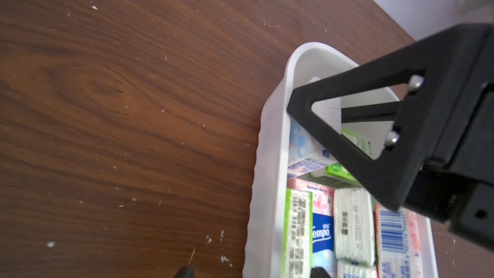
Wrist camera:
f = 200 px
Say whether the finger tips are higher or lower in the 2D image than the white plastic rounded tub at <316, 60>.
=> lower
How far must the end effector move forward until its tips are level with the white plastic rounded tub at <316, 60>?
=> 12.0 centimetres
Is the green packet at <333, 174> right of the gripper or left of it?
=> right
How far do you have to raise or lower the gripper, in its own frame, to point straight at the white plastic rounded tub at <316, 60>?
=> up 8.3 centimetres
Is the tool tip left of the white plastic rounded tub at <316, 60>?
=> yep
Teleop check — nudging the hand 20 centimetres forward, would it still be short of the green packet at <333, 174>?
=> nope
